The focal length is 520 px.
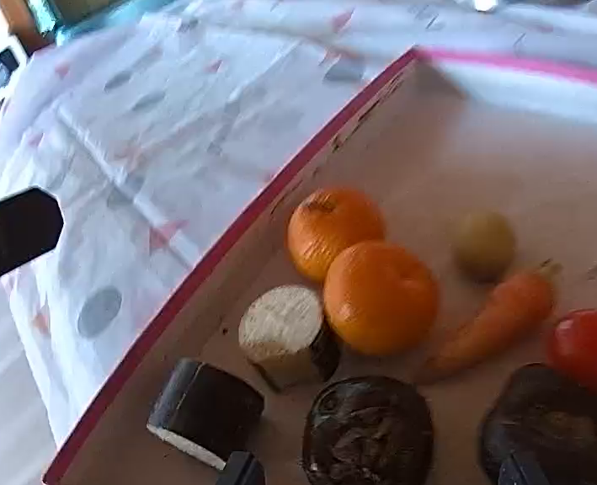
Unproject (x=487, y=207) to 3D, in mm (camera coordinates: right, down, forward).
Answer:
(84, -17, 223)

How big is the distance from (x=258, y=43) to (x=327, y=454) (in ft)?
1.28

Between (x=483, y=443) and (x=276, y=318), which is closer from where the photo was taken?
(x=483, y=443)

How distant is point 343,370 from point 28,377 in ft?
3.48

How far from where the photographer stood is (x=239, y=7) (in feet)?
1.81

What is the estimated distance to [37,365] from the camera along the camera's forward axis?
290mm

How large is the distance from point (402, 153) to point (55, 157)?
312 mm

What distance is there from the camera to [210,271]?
0.21 meters

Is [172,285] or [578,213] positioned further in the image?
[172,285]

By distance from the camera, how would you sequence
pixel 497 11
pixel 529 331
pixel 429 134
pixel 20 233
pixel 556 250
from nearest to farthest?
pixel 20 233
pixel 529 331
pixel 556 250
pixel 429 134
pixel 497 11

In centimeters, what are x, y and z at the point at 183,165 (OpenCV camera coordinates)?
(-7.5, -5.1, 33.0)

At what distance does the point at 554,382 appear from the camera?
5.25 inches

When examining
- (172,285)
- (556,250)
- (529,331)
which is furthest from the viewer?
(172,285)

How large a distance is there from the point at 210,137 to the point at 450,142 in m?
0.17

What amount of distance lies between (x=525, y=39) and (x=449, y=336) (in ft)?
0.75

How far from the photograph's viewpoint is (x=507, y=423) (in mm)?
126

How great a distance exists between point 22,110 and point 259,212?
46.5cm

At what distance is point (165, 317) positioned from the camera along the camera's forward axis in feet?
0.65

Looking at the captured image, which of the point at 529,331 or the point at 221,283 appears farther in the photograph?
the point at 221,283

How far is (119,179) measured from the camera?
1.133 ft

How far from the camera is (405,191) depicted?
244 millimetres

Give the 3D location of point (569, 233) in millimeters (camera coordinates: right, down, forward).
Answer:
(114, -7, 198)

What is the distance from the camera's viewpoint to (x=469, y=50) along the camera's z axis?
0.32 metres
